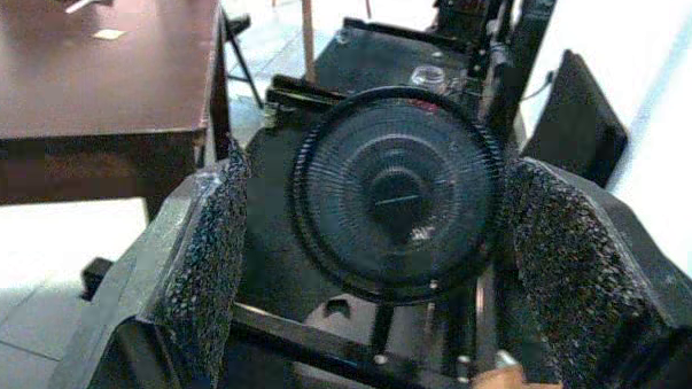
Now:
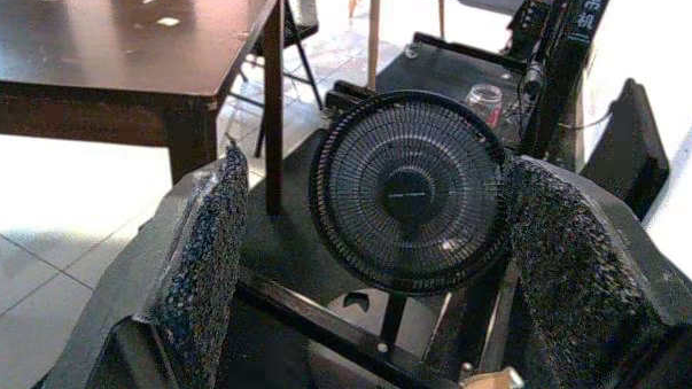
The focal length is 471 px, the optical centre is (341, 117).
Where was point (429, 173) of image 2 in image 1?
[419, 174]
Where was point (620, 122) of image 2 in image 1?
[565, 93]
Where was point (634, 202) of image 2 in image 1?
[593, 172]
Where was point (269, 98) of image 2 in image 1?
[214, 103]
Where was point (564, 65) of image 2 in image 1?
[527, 44]
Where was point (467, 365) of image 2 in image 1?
[463, 358]
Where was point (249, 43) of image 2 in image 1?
[214, 52]
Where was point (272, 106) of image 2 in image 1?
[218, 112]
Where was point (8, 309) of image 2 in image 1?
out of view
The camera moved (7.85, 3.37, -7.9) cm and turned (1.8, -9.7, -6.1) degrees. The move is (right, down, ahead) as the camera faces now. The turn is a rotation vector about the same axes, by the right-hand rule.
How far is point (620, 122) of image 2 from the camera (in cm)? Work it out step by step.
Match in image 1: (565, 93)
Lens distortion: small
Without the rotation = (565, 93) rotated by (-1.8, 9.7, 6.1) degrees = (673, 137)
Shift in x = 673 - 620 = 53 px
Pixels from centre = 673 - 341 = 332 px
Depth = (focal length * move right - pixels from centre * move ahead) / shift = (471 * 7.85 - 332 * (-7.9)) / 53 = (3697.35 - (-2622.8)) / 53 = 6320.15 / 53 = 119.2 cm
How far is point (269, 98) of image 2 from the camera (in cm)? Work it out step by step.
Match in image 1: (214, 103)
Lens distortion: small
Without the rotation = (214, 103) rotated by (-1.8, 9.7, 6.1) degrees = (298, 109)
Shift in x = 298 - 269 = 29 px
Pixels from centre = 298 - 341 = -43 px
Depth = (focal length * move right - pixels from centre * move ahead) / shift = (471 * 7.85 - (-43) * (-7.9)) / 29 = (3697.35 - 339.7) / 29 = 3357.65 / 29 = 115.8 cm
